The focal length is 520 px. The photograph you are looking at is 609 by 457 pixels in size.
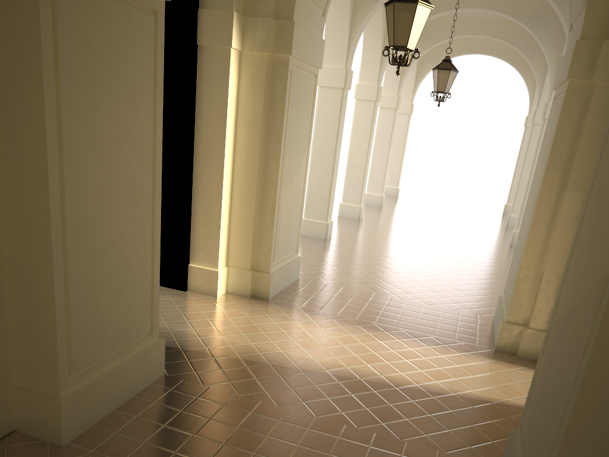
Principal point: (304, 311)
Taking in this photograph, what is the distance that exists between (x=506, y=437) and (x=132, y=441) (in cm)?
359

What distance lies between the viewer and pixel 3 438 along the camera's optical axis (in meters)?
4.32

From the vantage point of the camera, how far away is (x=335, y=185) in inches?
516

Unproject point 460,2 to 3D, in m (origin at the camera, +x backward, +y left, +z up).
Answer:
(-14.15, -4.23, 8.39)

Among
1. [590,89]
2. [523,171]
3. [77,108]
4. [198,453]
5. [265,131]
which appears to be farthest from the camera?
[523,171]

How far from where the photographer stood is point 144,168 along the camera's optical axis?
4.65 metres

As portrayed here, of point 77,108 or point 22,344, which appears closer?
point 77,108

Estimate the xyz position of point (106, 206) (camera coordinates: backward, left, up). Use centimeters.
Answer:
(-427, 162, 86)

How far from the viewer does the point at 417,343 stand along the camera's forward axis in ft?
24.1

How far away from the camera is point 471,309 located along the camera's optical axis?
9.14m

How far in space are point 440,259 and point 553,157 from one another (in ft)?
19.9

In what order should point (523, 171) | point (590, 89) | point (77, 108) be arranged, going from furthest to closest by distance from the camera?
point (523, 171) > point (590, 89) > point (77, 108)

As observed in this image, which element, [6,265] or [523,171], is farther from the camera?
[523,171]

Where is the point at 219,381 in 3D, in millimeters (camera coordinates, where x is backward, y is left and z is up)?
(-5664, 928, -755)

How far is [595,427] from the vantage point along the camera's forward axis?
294 centimetres

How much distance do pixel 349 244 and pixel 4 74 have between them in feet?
32.8

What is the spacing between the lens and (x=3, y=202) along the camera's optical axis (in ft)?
12.6

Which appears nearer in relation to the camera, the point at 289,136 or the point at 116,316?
the point at 116,316

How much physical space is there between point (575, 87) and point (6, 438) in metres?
7.14

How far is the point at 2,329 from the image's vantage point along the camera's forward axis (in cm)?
409

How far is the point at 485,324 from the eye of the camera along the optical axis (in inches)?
333

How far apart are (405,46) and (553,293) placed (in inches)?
148

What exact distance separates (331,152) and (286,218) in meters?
4.77
